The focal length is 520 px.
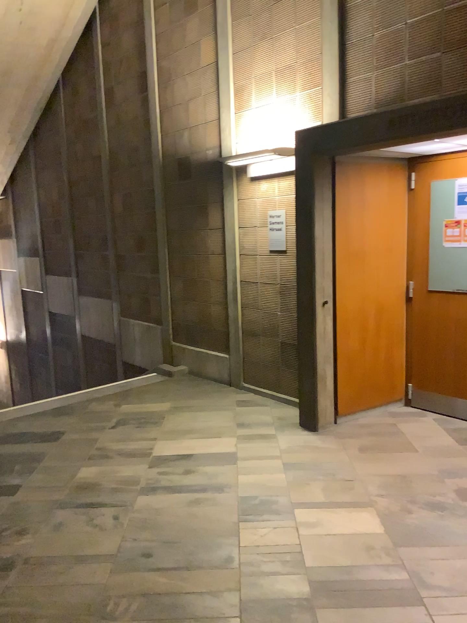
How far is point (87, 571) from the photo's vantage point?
239 centimetres

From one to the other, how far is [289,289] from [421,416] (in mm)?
1489

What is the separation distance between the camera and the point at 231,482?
3189 millimetres

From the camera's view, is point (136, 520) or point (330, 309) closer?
point (136, 520)

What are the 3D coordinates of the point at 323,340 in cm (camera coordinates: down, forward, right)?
(28, 398, 70)

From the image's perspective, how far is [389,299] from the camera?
4344 mm

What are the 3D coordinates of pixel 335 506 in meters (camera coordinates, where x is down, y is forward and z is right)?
(1.12, 2.88, 0.57)

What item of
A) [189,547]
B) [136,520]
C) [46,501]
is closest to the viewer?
[189,547]

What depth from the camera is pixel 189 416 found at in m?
4.39

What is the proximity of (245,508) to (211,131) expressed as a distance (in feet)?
11.5

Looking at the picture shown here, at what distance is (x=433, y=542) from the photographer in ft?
8.30

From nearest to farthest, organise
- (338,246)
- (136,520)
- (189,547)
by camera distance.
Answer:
(189,547) < (136,520) < (338,246)

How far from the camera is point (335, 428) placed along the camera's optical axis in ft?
13.2

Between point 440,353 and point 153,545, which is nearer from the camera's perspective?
point 153,545

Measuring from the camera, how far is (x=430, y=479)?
10.4 feet

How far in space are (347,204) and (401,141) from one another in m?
0.86

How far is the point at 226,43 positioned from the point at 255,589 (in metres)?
4.36

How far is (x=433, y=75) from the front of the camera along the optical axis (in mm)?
3266

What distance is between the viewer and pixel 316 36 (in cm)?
390

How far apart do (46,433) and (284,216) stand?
8.58 feet

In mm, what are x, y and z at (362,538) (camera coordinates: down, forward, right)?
(1163, 2580, 648)

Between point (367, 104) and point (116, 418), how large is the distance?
10.3 ft

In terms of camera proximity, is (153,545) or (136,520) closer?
(153,545)
